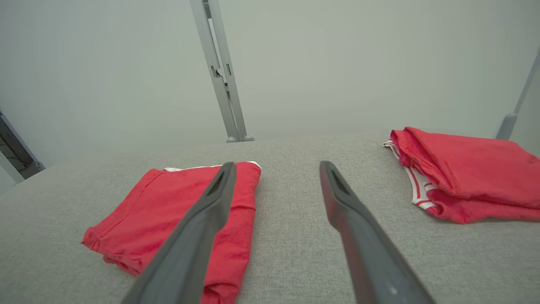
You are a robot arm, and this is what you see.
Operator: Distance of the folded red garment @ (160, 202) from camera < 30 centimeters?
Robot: Yes
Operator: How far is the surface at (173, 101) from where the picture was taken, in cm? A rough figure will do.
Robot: That's 76 centimeters.
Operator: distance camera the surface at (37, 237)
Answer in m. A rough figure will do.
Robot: I'd estimate 0.29 meters.
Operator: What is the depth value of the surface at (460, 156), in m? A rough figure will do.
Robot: Around 0.27 meters.
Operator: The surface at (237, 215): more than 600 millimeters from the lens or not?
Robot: No
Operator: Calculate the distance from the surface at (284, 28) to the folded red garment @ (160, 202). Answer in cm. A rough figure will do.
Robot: 59 centimeters or so.
